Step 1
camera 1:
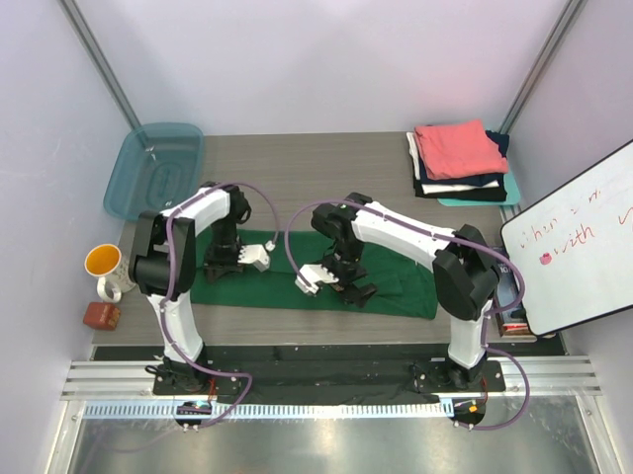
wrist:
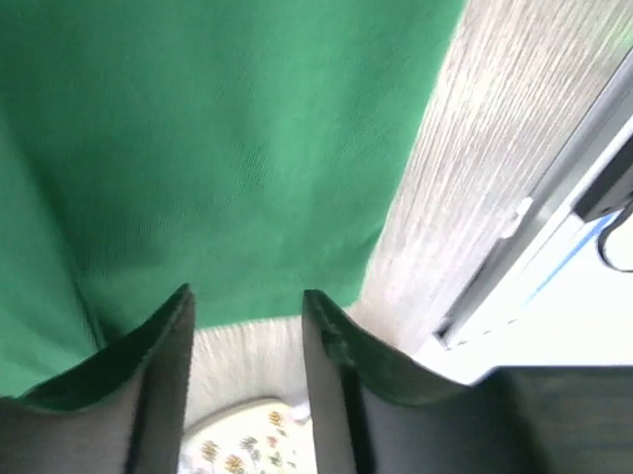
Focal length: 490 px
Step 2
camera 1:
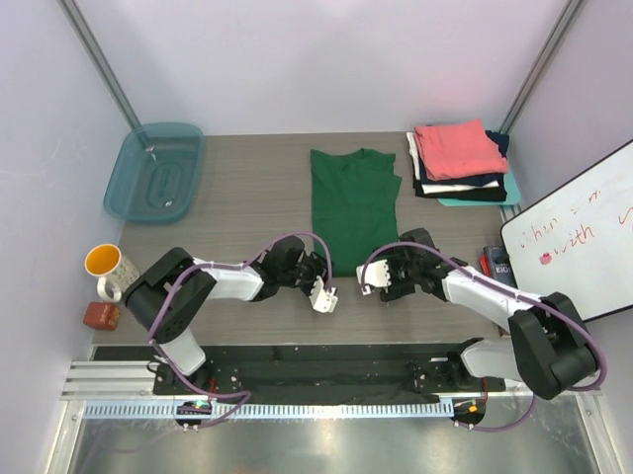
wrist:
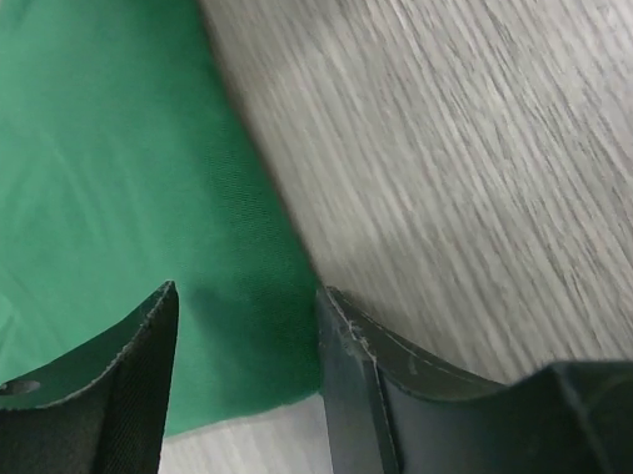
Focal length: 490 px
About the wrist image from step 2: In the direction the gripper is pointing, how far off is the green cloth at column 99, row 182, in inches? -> Around 2.9 inches.
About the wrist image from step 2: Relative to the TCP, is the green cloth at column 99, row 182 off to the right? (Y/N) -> N.
